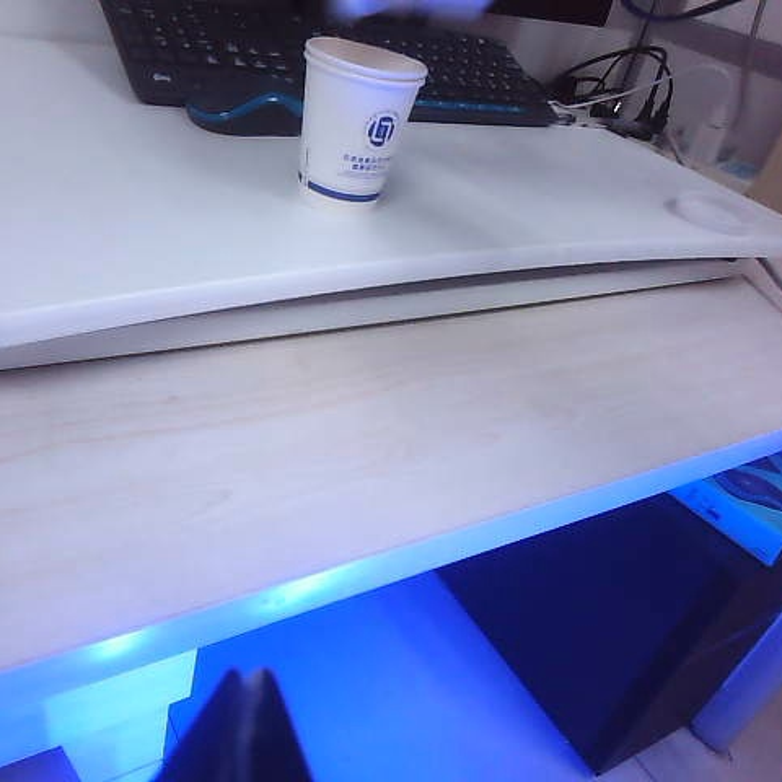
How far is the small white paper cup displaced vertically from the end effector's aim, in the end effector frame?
Up by 2.6 centimeters.

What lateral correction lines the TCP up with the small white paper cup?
Right by 2.6 centimeters.

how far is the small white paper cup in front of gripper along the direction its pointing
39.3 centimeters.

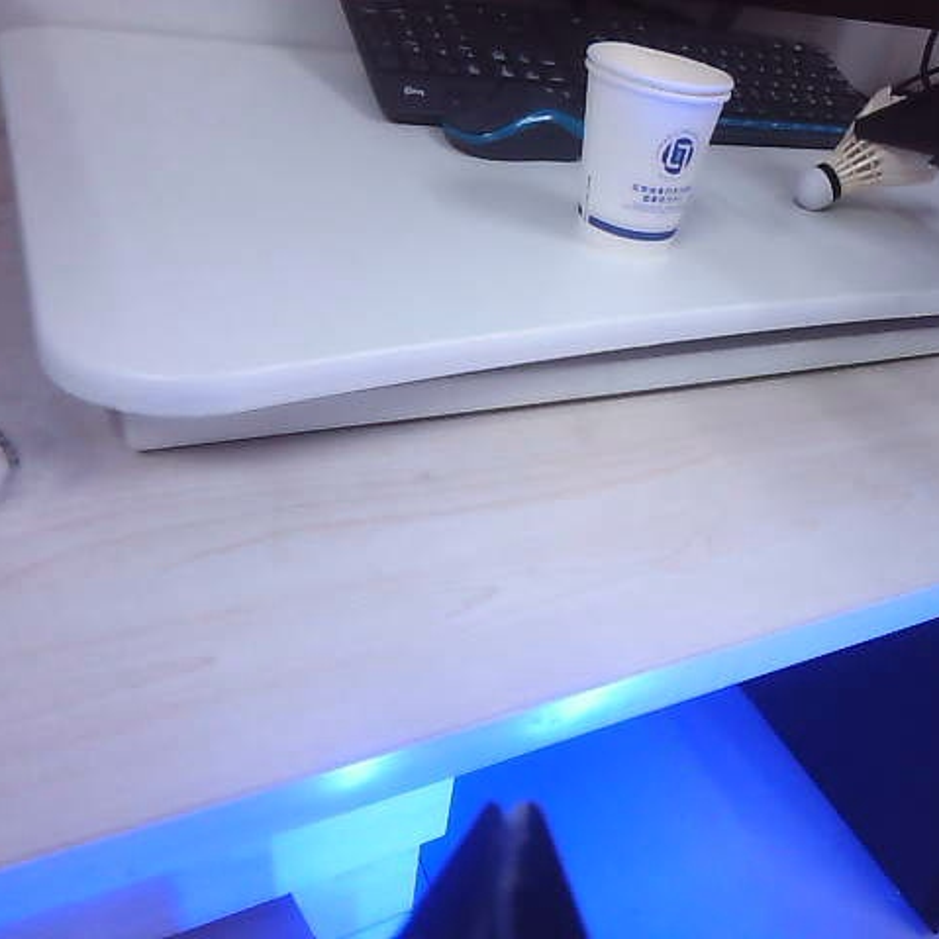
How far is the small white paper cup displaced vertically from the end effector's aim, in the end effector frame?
Up by 2.8 centimeters.

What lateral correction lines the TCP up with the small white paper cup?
Right by 3.0 centimeters.

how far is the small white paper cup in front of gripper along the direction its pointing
39.2 centimeters.

